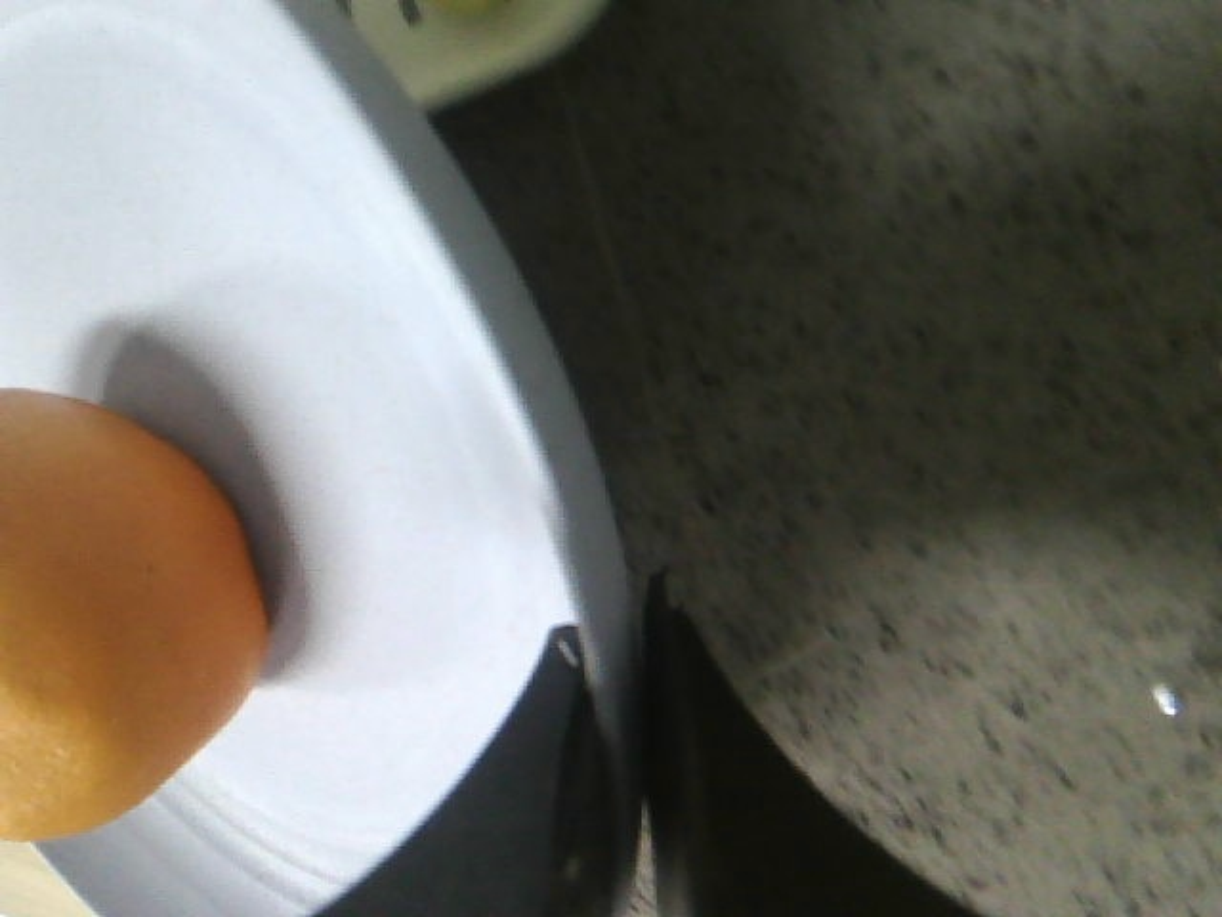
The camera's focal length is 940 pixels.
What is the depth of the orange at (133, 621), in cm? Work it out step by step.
True span ~ 6.0 cm
Edges: (133, 425), (133, 803)
Apparent span = 803 - 425 = 378 px
Depth = focal length * true span / apparent span = 940 * 6.0 / 378 = 14.9 cm
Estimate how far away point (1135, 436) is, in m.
0.140
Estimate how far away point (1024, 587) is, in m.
0.153
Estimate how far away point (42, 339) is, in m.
0.176
